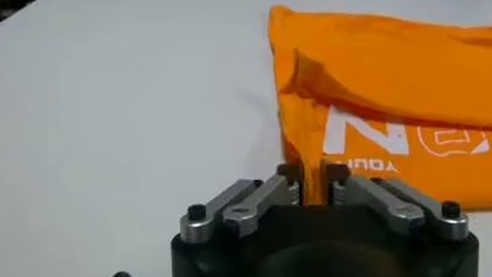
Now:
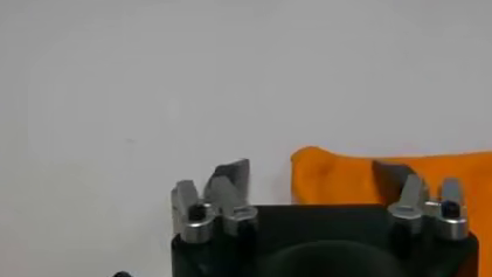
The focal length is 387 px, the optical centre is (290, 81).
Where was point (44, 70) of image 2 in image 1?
[135, 4]
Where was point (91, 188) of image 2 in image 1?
[167, 48]
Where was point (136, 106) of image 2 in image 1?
[192, 22]
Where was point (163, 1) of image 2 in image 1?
out of view
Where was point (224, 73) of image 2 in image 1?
[248, 14]
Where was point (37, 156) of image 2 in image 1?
[136, 34]
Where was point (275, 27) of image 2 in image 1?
out of view
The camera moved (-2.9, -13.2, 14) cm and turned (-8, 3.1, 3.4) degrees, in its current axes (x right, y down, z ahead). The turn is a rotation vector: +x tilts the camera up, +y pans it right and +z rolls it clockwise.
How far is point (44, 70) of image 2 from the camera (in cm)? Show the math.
Same point in image 1: (135, 4)
Lens distortion: small
With the camera's turn undone = (135, 4) rotated by (8, -3.1, -3.4) degrees = (97, -46)
Disparity in y = -46 - 70 = -116 px
Pixels from centre = -46 - 81 = -127 px
Depth = (focal length * move down - pixels from centre * move ahead) / disparity = (387 * (-13.2) - (-127) * 14) / (-116) = (-5108.4 - (-1778)) / (-116) = -3330.4 / (-116) = 28.7 cm
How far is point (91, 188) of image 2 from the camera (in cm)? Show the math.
Same point in image 1: (167, 48)
Lens distortion: small
With the camera's turn undone = (167, 48) rotated by (8, -3.1, -3.4) degrees = (137, 0)
Disparity in y = 0 - 188 = -188 px
Pixels from centre = 0 - 81 = -81 px
Depth = (focal length * move down - pixels from centre * move ahead) / disparity = (387 * (-13.2) - (-81) * 14) / (-188) = (-5108.4 - (-1134)) / (-188) = -3974.4 / (-188) = 21.1 cm
